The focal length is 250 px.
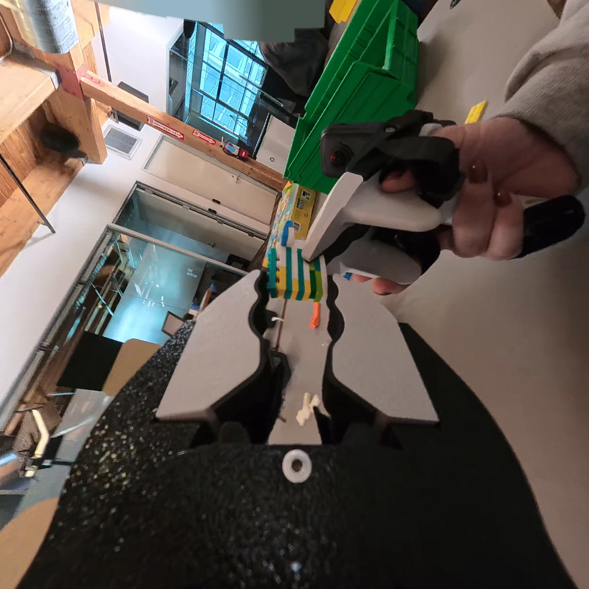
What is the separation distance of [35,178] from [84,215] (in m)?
0.690

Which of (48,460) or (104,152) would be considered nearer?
(48,460)

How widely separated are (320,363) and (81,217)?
4.612 metres

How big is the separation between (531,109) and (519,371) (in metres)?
0.172

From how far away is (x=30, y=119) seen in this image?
310.3 centimetres

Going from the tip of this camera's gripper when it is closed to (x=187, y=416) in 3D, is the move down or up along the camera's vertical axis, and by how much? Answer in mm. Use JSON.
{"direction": "down", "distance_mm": 40}

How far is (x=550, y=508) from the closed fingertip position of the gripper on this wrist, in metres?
0.207

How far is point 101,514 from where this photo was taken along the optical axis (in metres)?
0.046

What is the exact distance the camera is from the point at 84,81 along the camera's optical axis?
9.393ft

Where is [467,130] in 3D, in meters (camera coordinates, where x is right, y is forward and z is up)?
(0.110, 0.157, 0.104)

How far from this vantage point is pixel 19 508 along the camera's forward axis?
258.6cm

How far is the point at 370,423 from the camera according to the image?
0.210ft

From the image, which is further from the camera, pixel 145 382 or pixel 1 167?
pixel 1 167

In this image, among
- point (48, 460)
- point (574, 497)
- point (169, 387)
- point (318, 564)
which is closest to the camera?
point (318, 564)

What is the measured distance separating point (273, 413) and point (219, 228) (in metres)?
4.848

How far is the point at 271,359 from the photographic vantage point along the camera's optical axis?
0.529 metres

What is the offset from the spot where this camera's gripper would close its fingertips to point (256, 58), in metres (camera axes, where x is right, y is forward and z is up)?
(-0.600, 3.767, 3.731)

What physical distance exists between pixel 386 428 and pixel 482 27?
0.530m

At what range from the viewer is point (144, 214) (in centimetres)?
463.3

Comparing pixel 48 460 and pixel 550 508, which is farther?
pixel 48 460

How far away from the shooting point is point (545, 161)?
152mm

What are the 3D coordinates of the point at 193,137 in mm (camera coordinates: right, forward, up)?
(-1350, 3300, 2100)

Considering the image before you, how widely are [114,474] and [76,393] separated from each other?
4.410 meters

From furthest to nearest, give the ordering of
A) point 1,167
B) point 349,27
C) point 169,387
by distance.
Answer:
point 1,167 → point 349,27 → point 169,387

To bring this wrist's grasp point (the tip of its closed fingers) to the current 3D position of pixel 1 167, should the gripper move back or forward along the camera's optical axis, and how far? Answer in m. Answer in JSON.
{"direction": "forward", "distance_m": 2.791}

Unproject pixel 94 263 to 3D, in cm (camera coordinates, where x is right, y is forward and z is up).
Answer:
(-286.2, 354.4, 44.7)

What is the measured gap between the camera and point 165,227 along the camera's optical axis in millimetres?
4968
